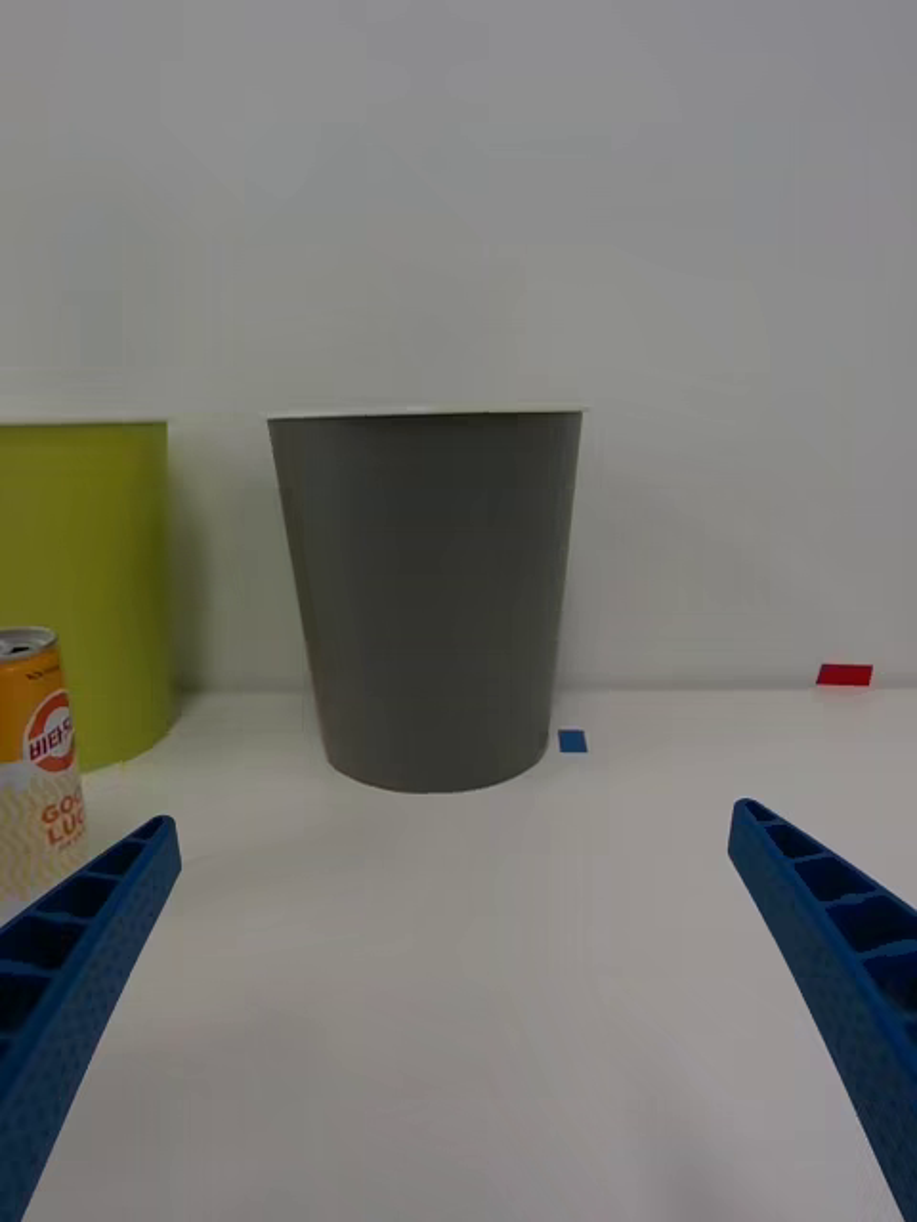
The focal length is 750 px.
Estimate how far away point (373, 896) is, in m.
0.365
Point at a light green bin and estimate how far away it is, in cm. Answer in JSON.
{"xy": [83, 573], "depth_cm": 46.4}
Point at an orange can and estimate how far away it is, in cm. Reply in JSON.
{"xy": [35, 764], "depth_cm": 31.9}
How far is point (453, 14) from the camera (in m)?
0.494
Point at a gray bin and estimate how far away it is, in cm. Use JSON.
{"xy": [425, 590], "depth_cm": 41.9}
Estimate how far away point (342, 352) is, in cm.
56.4
